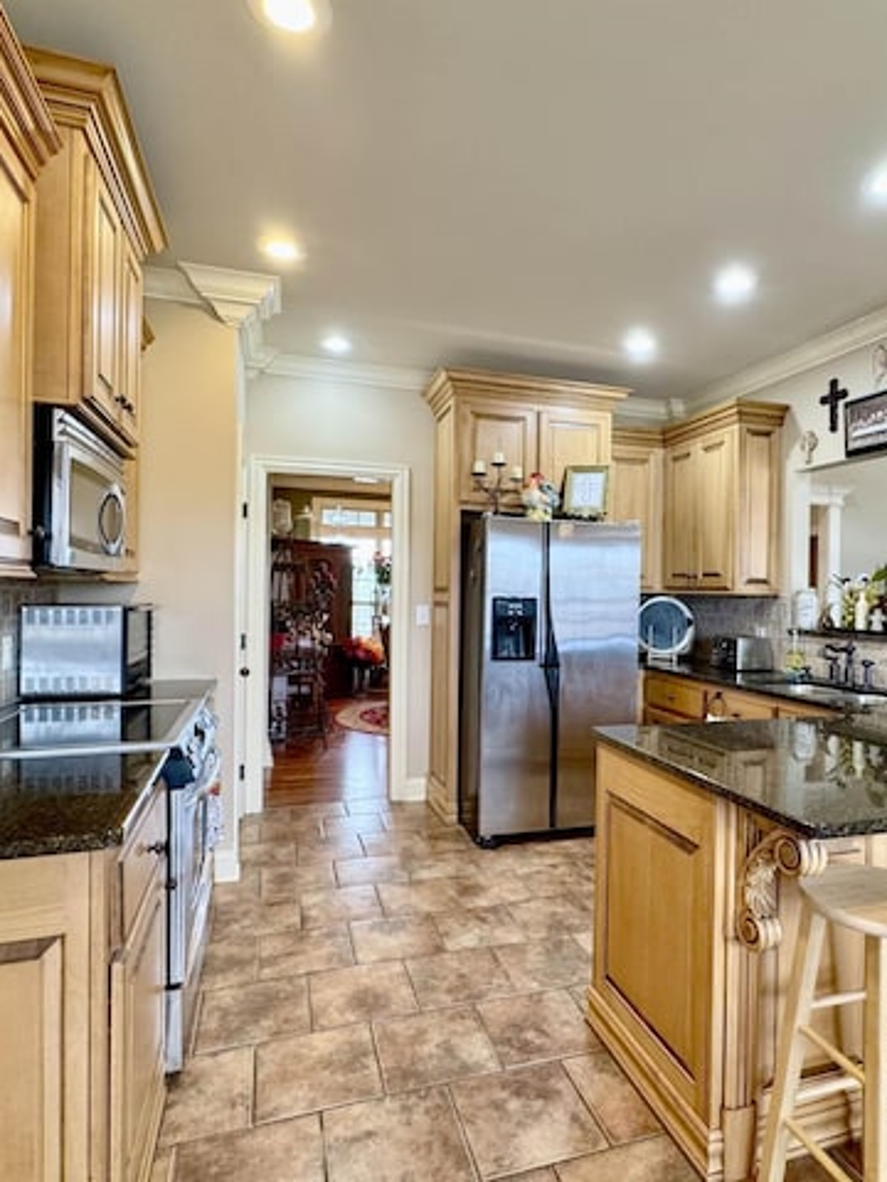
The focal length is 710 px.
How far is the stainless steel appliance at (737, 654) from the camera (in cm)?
416.4
